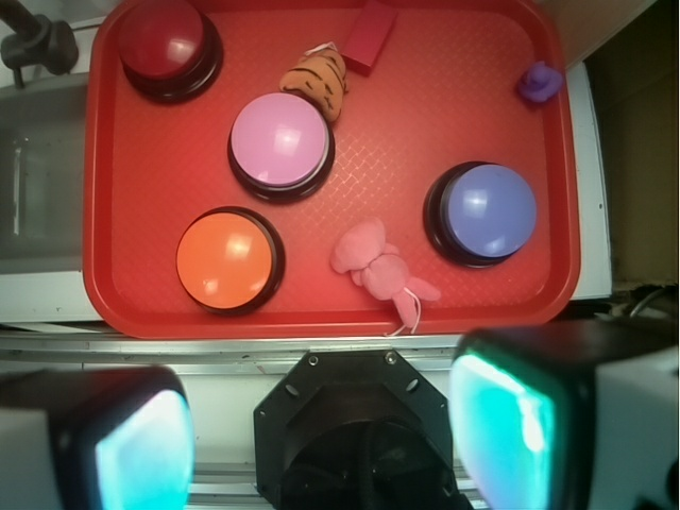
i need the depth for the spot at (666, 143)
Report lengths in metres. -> 0.249 m
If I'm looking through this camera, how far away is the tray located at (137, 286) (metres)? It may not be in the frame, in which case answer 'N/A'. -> 0.288 m
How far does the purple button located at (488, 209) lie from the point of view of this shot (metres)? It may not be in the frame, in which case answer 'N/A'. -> 0.259 m
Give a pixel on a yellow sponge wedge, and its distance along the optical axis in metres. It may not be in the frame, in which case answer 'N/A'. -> N/A
